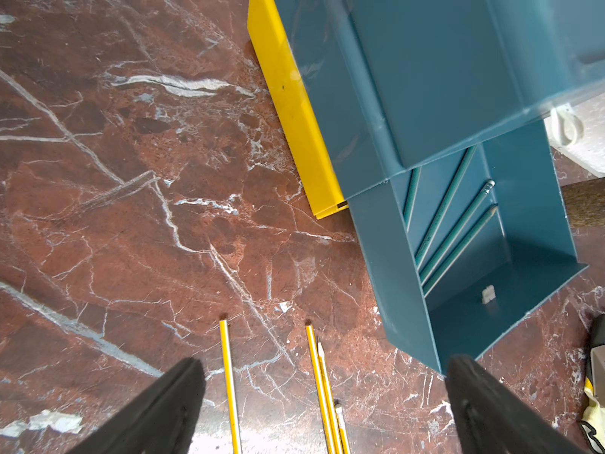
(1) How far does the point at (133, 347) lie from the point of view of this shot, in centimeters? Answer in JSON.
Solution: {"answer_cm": 22.5}
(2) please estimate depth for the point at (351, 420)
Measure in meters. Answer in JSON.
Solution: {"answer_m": 0.270}
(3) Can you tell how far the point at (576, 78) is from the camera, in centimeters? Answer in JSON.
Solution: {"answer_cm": 7.4}
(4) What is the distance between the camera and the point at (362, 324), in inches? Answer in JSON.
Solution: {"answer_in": 11.2}
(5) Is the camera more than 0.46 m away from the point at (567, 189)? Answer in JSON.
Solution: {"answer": false}
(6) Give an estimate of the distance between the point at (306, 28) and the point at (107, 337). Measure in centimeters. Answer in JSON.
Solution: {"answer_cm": 26.7}
